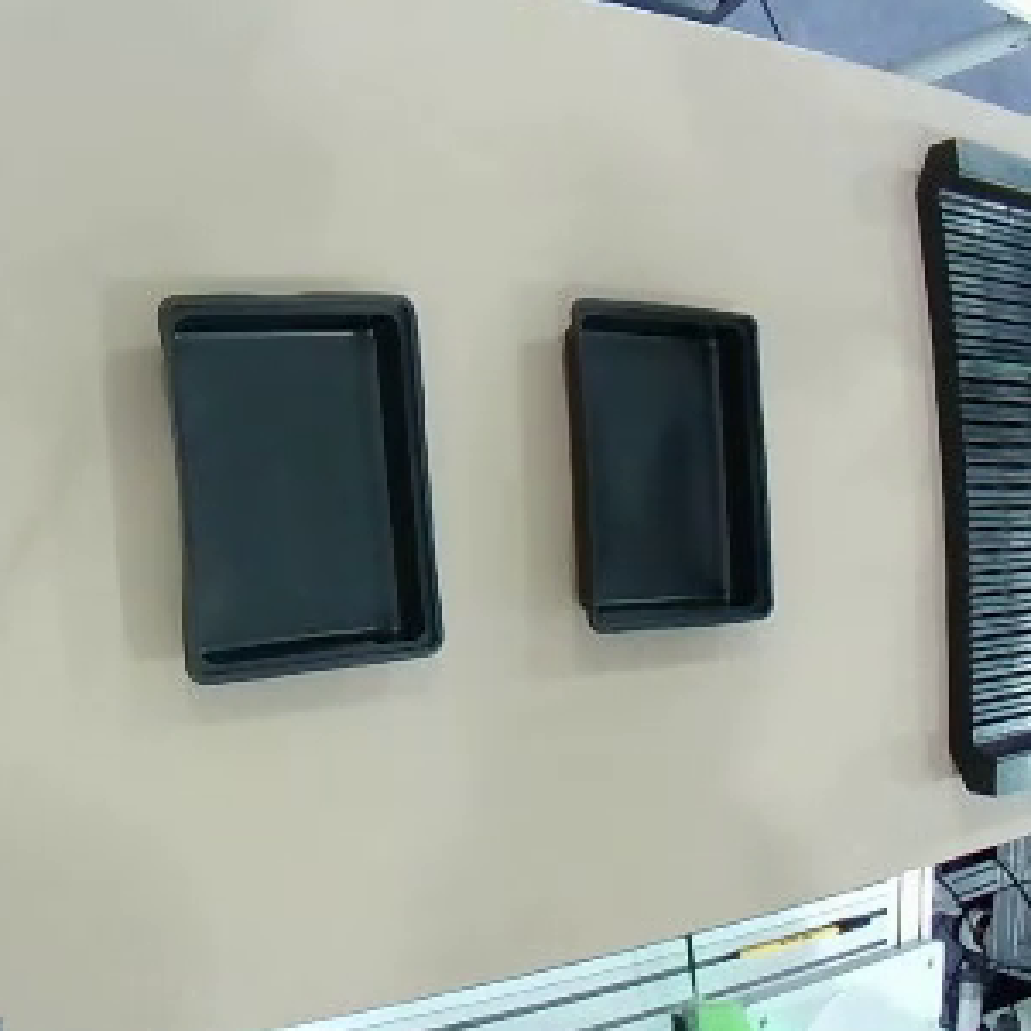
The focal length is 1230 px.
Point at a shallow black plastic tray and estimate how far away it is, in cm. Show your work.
Position in the image: (296, 388)
Opposite edges: (289, 296), (314, 668)
Span in the image = √((314 - 289)² + (668 - 296)²) = 373 px
Real span ≈ 18.9 cm
Distance from the camera = focal length × real span / span in the image = 1230 × 18.9 / 373 = 62.3 cm
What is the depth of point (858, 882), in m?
0.814
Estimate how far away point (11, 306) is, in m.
0.576
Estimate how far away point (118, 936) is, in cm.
61.8
